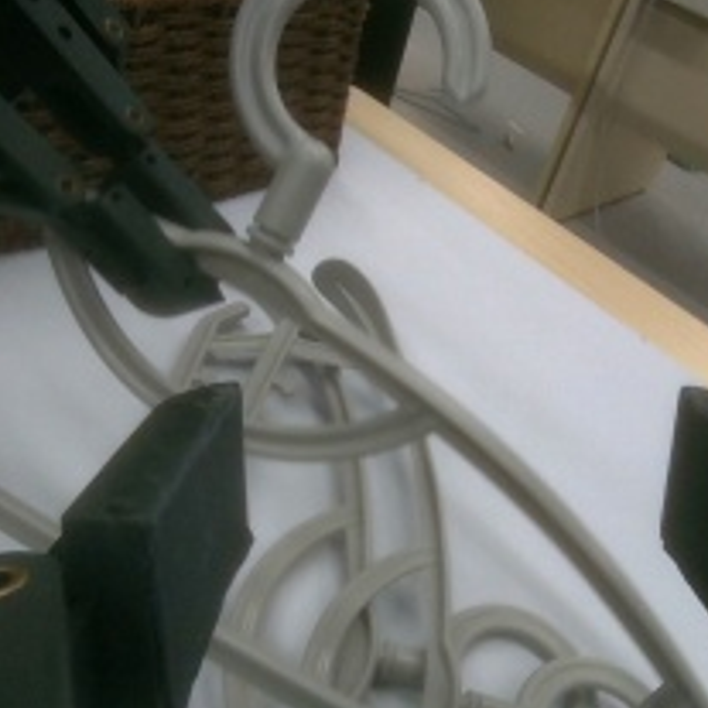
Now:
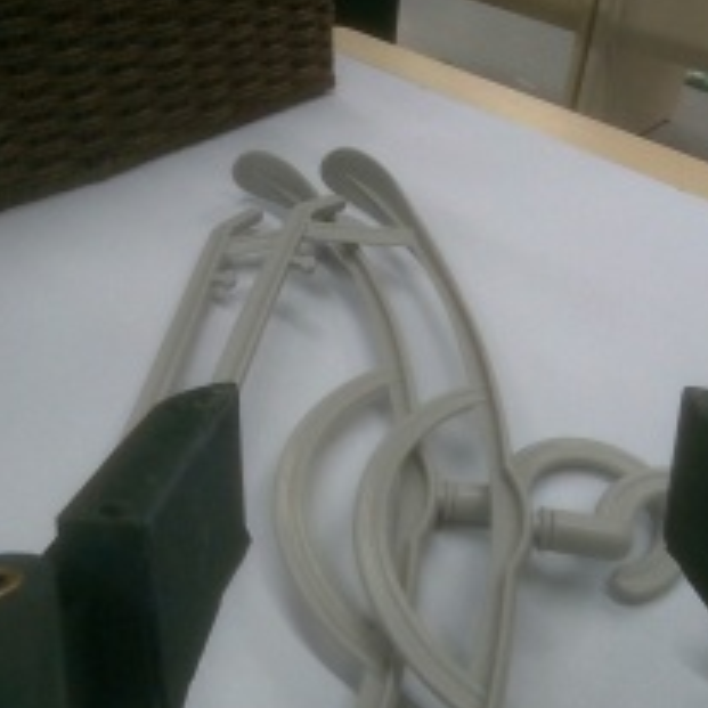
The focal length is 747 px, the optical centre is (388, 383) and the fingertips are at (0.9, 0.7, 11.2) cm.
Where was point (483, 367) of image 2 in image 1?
[437, 524]
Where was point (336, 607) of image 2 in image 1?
out of view
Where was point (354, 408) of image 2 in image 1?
[311, 547]
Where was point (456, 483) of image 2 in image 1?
[396, 645]
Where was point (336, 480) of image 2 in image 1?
[291, 615]
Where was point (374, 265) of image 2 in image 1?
[351, 391]
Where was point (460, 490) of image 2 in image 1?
[398, 653]
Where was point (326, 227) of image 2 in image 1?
[311, 345]
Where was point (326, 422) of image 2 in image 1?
[286, 561]
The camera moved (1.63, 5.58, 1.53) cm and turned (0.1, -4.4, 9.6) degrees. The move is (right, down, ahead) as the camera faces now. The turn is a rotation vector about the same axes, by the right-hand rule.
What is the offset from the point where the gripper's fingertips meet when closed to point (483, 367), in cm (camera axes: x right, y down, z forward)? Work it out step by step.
Same point in image 1: (437, 524)
Lens distortion: small
Corrected for the turn = (437, 524) rotated by (-0.1, 4.4, -9.6) degrees = (518, 512)
Parallax in y = 512 - 367 = 145 px
Pixels from centre = 512 - 383 = 129 px
Depth = (focal length × move down - pixels from centre × move ahead) / parallax = (747 × 5.58 - 129 × 1.53) / 145 = (4168.26 - 197.37) / 145 = 3970.89 / 145 = 27.4 cm
Right of the camera = (x - centre x) × depth / focal length = (483 - 388) × 27.4 / 747 = 3.5 cm
Down from the camera = (y - centre y) × depth / focal length = (367 - 383) × 27.4 / 747 = -0.6 cm
Offset = (right, down, depth) - fingertips = (3.5, -0.6, 27.4) - (0.9, 0.7, 11.2) = (2.6, -1.3, 16.2) cm
Would the fingertips close on that exact spot? no
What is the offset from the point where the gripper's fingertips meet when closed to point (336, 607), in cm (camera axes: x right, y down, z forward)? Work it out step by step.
Same point in image 1: out of view, so can't triangulate
Depth by eye ≈ 21.0 cm
Right of the camera = (x - centre x) × depth / focal length = (336 - 388) × 21.0 / 747 = -1.5 cm
Down from the camera = (y - centre y) × depth / focal length = (607 - 383) × 21.0 / 747 = 6.3 cm
Offset = (right, down, depth) - fingertips = (-1.5, 6.3, 21.0) - (0.9, 0.7, 11.2) = (-2.4, 5.6, 9.8) cm
Would the fingertips close on that exact spot? no
